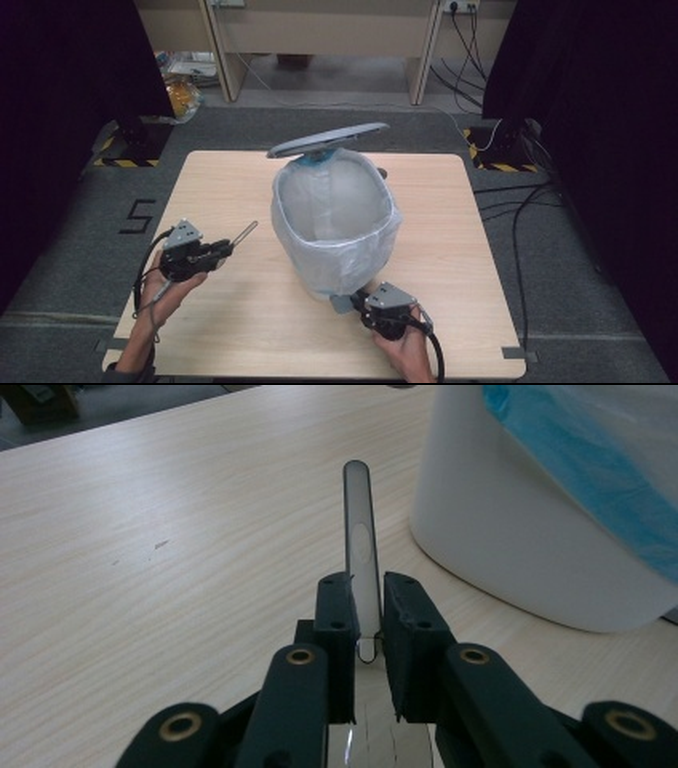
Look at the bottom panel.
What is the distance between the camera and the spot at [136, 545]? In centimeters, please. Approx. 25.3 centimeters.
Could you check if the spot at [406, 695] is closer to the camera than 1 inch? No.
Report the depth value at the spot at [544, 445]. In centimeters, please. Approx. 14.4 centimeters.
